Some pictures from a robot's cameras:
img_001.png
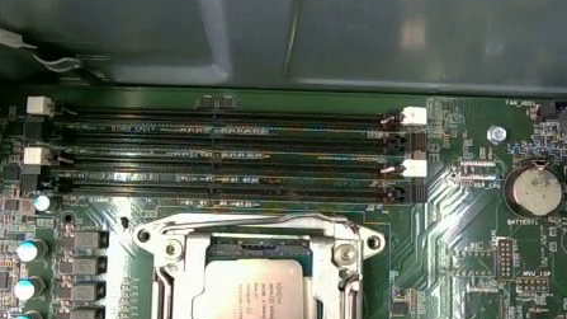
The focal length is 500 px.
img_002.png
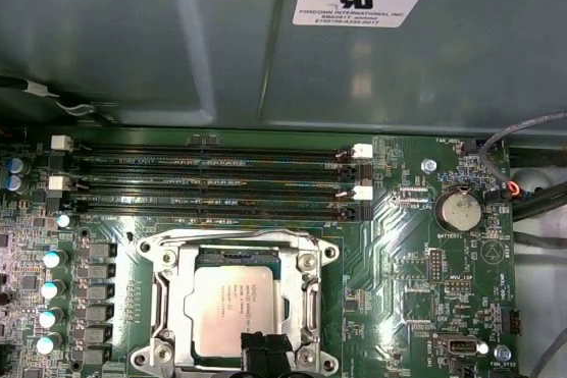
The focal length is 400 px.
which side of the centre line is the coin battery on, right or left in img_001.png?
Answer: Right
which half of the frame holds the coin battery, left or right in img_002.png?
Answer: Right
